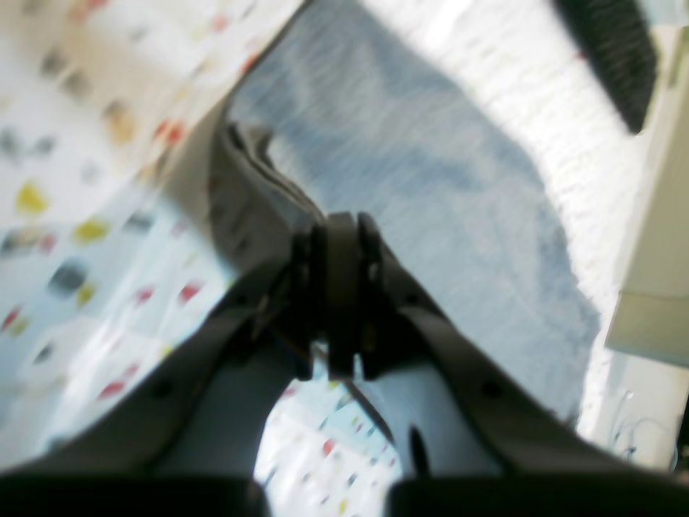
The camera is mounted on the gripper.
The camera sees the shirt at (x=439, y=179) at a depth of 13.1 in.
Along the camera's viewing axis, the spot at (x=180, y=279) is 8.1 in out.
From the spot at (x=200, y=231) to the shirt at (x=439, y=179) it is 8.2 in.
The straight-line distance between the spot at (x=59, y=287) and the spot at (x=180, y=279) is 2.1 in.
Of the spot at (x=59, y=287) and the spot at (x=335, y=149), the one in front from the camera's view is the spot at (x=59, y=287).
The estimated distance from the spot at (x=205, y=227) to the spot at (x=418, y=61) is 8.2 in.
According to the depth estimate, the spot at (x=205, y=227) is 8.2 in from the camera.
